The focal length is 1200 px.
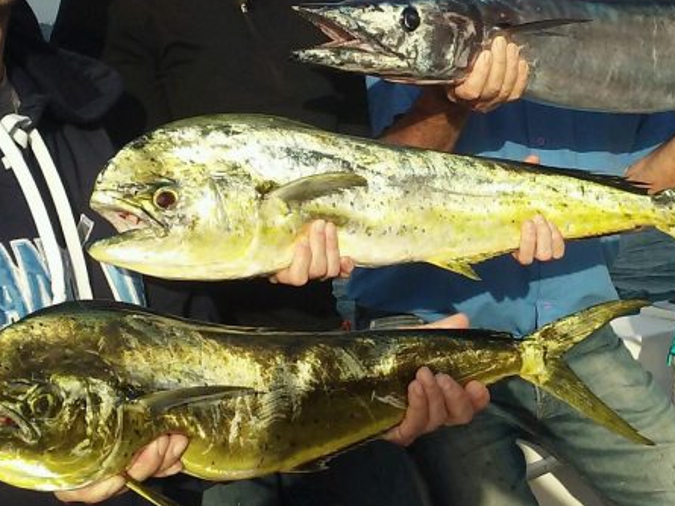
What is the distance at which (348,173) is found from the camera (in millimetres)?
2694

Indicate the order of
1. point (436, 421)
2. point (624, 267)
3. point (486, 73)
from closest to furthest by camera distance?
point (436, 421) < point (486, 73) < point (624, 267)

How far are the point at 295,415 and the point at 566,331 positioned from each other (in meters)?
0.67

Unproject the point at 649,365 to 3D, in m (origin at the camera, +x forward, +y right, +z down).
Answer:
(4.83, 1.27, 0.47)

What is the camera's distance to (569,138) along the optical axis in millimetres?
3717

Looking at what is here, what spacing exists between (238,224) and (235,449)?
0.54m

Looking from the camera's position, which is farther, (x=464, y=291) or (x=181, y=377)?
(x=464, y=291)

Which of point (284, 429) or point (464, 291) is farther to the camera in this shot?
point (464, 291)

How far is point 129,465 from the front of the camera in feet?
6.89

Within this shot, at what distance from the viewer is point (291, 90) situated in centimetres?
335

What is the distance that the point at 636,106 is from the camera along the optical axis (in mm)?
3528

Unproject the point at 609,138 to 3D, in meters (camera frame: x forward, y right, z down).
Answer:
(3.79, 0.87, -0.37)

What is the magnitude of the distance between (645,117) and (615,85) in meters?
0.45

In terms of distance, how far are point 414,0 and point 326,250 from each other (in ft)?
2.82

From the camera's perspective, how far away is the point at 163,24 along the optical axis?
10.9 feet

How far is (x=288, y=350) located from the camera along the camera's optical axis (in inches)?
92.6

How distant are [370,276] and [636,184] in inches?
37.5

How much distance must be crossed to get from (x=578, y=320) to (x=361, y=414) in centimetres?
53

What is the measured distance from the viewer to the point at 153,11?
131 inches

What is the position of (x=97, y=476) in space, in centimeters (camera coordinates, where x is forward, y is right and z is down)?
(204, -38, 36)

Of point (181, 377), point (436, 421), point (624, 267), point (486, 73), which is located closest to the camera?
point (181, 377)

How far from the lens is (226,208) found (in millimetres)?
2569

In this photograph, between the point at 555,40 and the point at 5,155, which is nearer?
the point at 5,155
